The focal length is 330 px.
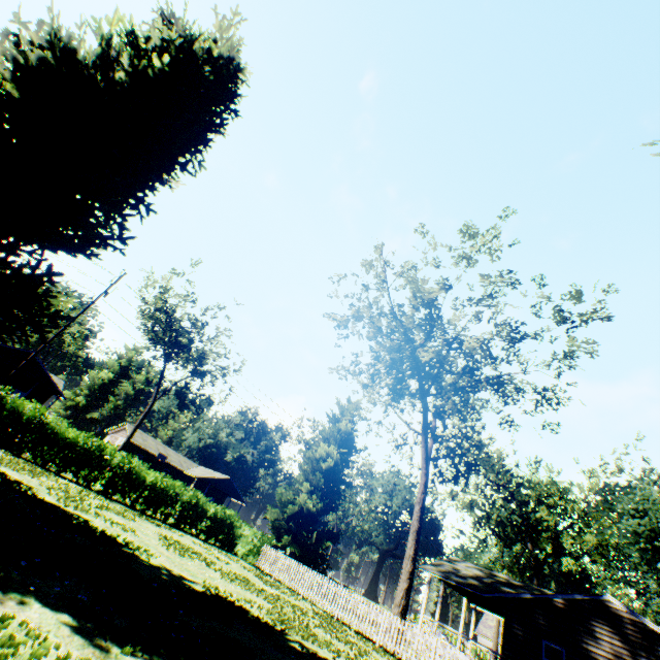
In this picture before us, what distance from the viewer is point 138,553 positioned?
9.29m

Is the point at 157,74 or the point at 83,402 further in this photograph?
the point at 83,402

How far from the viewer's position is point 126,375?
78.4m

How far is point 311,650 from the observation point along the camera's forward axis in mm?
8688

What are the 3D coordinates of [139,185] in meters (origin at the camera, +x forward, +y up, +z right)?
(12.38, 5.43, -7.13)

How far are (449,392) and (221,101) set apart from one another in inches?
760

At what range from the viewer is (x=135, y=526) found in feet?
43.7

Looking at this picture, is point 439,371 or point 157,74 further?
point 439,371

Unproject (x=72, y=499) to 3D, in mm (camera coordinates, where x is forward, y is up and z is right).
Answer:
(11750, -6040, -9161)

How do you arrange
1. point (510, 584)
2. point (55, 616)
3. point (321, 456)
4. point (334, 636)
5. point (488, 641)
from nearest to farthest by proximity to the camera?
point (55, 616) → point (334, 636) → point (510, 584) → point (321, 456) → point (488, 641)

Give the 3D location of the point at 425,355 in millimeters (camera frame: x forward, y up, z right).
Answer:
(19078, -1461, 5515)

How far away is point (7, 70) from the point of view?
1016cm

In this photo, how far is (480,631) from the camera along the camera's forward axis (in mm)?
48875

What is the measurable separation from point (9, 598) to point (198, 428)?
244 ft

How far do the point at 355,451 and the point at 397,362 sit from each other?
12.9 metres

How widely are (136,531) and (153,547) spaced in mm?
1719

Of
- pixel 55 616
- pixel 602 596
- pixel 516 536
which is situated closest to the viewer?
pixel 55 616

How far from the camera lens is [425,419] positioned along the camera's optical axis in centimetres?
2153

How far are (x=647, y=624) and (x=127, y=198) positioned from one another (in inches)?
1232

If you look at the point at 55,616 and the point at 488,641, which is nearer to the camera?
the point at 55,616

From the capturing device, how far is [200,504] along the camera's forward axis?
71.5ft

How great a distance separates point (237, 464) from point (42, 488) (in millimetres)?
61344

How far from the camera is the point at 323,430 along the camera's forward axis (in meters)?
32.1
